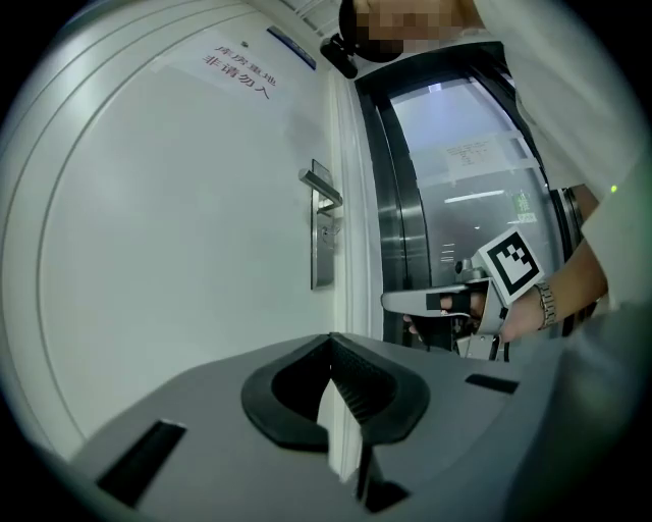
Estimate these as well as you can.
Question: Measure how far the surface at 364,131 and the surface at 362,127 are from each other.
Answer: 2.3 centimeters.

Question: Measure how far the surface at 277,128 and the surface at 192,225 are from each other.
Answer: 27.8 centimeters.

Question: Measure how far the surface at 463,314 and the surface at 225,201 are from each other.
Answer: 33.1 centimeters.

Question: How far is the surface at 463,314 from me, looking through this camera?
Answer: 12.9 centimeters.

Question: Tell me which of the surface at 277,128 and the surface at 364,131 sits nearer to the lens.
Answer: The surface at 277,128.

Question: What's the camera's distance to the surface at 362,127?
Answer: 67.8 centimeters.

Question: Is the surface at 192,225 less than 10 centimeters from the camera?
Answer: No.

